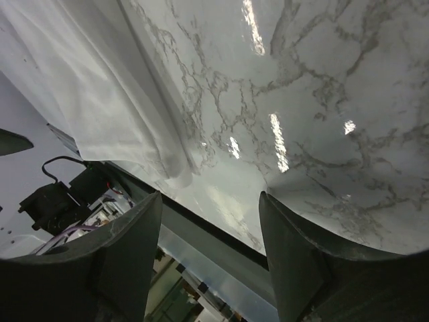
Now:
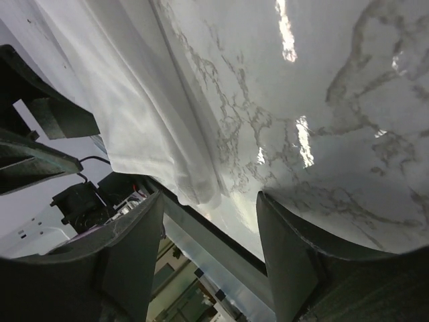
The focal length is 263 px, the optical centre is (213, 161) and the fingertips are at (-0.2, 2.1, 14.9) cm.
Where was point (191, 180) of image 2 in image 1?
[160, 155]
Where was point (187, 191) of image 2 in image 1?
[156, 166]
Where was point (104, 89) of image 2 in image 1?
[68, 74]
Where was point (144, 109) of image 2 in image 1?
[110, 90]
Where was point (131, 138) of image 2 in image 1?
[98, 124]
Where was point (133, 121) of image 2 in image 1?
[99, 105]
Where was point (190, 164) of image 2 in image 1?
[157, 139]
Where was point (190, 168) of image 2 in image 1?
[158, 143]
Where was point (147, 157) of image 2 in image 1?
[116, 141]
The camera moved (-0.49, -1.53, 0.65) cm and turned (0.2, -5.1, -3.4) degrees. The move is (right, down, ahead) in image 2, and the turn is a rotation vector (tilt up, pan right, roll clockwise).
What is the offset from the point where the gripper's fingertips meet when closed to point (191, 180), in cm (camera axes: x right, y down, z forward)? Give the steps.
Same point in image 1: (160, 155)
Lens distortion: small
Corrected for the turn = (160, 155) rotated by (-0.2, 5.1, 3.4) degrees = (184, 154)
Disparity in y = 154 - 180 = -26 px
Pixels from centre = 154 - 161 = -7 px
Depth = (focal length * move down - pixels from centre * move ahead) / disparity = (263 * (-1.53) - (-7) * 0.65) / (-26) = (-402.39 - (-4.55)) / (-26) = -397.84 / (-26) = 15.3 cm
Right of the camera = (x - centre x) * depth / focal length = (191 - 213) * 15.3 / 263 = -1.3 cm
Down from the camera = (y - centre y) * depth / focal length = (180 - 161) * 15.3 / 263 = 1.1 cm
From the fingertips = (right, down, depth) - fingertips = (-1.3, 1.1, 15.3) - (-0.2, 2.1, 14.9) = (-1.1, -1.0, 0.4) cm
Would closing now pinch that exact spot? maybe
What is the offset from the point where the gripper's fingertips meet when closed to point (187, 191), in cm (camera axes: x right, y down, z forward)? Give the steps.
Same point in image 1: (156, 166)
Lens distortion: small
Corrected for the turn = (156, 166) rotated by (-0.2, 5.1, 3.4) degrees = (180, 164)
Disparity in y = 164 - 191 = -27 px
Pixels from centre = 164 - 161 = 3 px
Depth = (focal length * move down - pixels from centre * move ahead) / disparity = (263 * (-1.53) - 3 * 0.65) / (-27) = (-402.39 - 1.95) / (-27) = -404.34 / (-27) = 15.0 cm
Right of the camera = (x - centre x) * depth / focal length = (187 - 213) * 15.0 / 263 = -1.5 cm
Down from the camera = (y - centre y) * depth / focal length = (191 - 161) * 15.0 / 263 = 1.7 cm
From the fingertips = (right, down, depth) - fingertips = (-1.5, 1.7, 15.0) - (-0.2, 2.1, 14.9) = (-1.3, -0.4, 0.1) cm
Would closing now pinch that exact spot? yes
